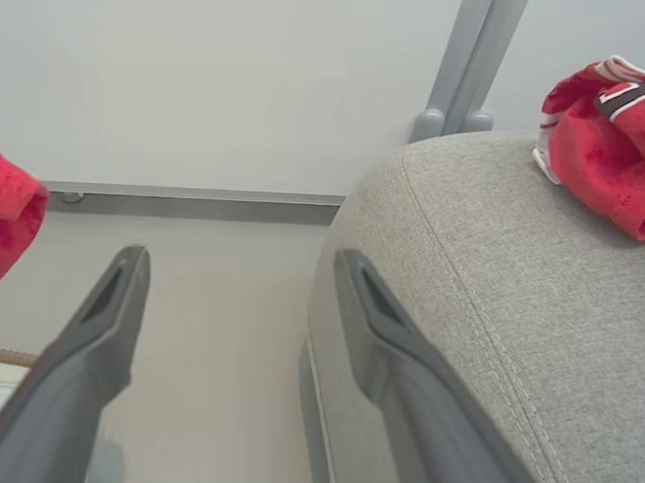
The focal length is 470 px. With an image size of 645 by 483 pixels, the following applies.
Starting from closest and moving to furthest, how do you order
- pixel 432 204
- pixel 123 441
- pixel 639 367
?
pixel 639 367 → pixel 432 204 → pixel 123 441

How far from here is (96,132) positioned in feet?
2.064

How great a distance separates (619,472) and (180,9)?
0.578 m

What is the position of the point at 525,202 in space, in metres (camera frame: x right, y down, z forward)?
(0.130, -0.026, 0.334)

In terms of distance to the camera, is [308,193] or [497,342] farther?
[308,193]

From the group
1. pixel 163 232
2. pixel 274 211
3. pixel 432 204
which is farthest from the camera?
pixel 274 211

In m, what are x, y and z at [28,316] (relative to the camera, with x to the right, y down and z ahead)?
(-0.397, 0.106, 0.576)

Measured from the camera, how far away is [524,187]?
0.346 meters

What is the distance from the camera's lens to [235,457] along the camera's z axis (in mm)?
509

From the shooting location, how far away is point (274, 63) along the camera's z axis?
1.989 ft

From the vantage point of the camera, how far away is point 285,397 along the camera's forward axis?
576 mm

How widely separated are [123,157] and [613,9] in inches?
26.55

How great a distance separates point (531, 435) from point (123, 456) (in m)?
0.419

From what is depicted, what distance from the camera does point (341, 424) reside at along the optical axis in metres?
0.383

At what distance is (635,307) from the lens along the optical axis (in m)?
0.270

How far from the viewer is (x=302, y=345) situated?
2.087 feet

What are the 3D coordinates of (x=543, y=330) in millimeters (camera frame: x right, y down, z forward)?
(111, 45, 266)

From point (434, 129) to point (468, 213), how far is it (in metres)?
0.393

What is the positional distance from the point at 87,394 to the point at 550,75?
73.9 centimetres

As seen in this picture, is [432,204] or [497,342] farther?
[432,204]

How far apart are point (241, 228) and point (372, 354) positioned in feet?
2.340

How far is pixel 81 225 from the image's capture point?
722mm
